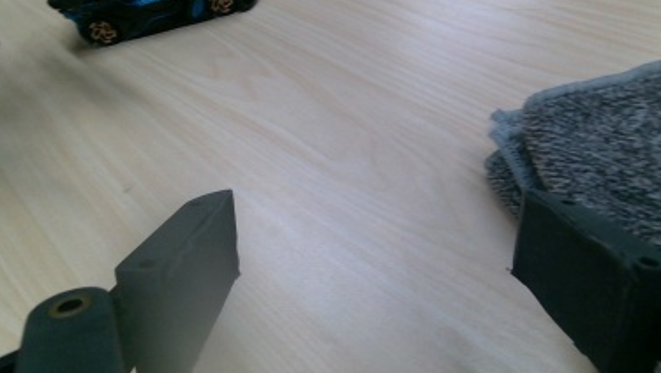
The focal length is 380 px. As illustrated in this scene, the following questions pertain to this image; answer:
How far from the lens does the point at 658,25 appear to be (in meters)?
0.23

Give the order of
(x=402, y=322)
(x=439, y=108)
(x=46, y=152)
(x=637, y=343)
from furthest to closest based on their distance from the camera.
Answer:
(x=46, y=152) > (x=439, y=108) > (x=402, y=322) > (x=637, y=343)

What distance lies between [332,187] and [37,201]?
16.0 centimetres

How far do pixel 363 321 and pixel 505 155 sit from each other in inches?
3.50

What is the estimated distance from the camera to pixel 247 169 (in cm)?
20.3

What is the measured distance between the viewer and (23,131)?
0.815 ft

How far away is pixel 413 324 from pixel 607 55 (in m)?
0.20

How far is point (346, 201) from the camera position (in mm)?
183

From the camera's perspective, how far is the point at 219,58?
267 millimetres

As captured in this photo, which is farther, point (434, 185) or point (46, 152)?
point (46, 152)

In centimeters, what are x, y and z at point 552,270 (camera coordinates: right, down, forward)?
(4.7, 1.8, 7.9)

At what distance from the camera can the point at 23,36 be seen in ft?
1.06

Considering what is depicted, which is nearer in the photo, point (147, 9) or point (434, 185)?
point (434, 185)

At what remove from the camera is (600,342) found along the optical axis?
67 millimetres

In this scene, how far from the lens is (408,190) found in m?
0.18

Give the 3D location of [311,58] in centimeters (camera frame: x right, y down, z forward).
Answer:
(-1.3, -8.4, 25.3)

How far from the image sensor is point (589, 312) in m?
0.07

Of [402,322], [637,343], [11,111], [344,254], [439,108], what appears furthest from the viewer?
[11,111]

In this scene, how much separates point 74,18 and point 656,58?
1.243 feet

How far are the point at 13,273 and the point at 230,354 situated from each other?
11.9 centimetres

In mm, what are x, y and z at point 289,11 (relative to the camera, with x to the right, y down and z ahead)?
(-31, -133, 292)

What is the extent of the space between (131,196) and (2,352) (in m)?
0.08
